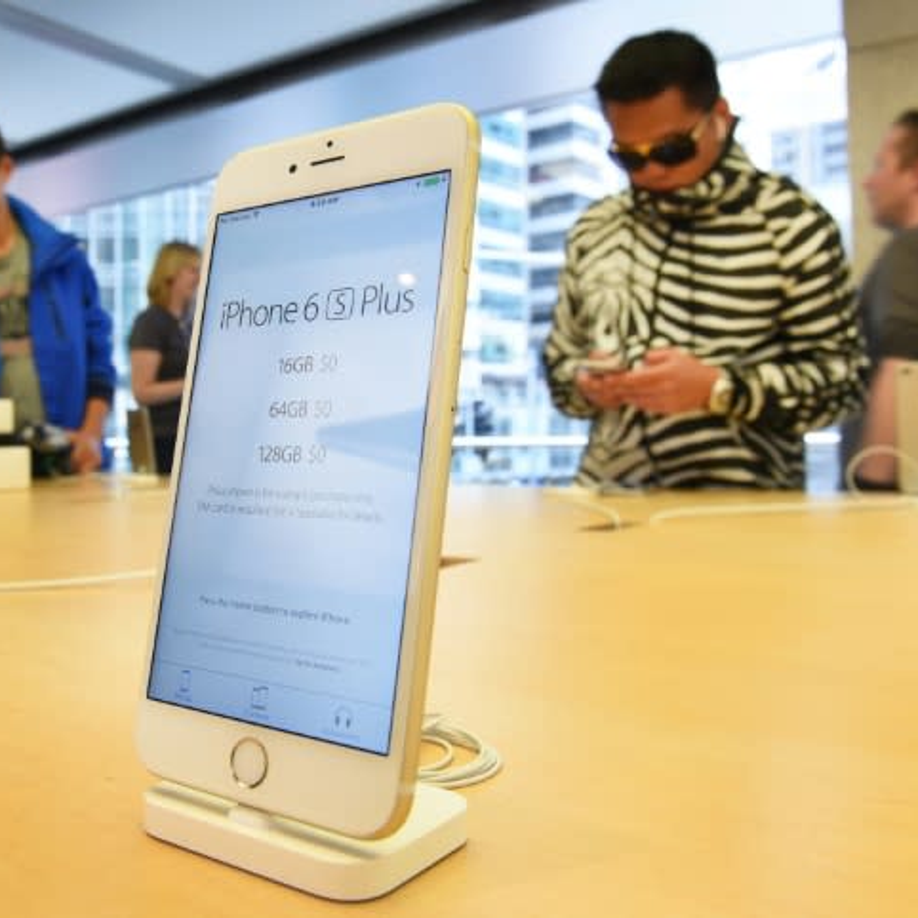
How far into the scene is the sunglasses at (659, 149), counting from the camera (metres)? 1.93 m
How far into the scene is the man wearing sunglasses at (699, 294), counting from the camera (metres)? 2.00 m
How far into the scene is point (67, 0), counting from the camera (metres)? 3.15 m
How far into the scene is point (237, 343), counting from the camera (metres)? 0.81 m
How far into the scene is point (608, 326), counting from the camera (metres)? 2.07 m
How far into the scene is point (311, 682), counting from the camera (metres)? 0.76 m
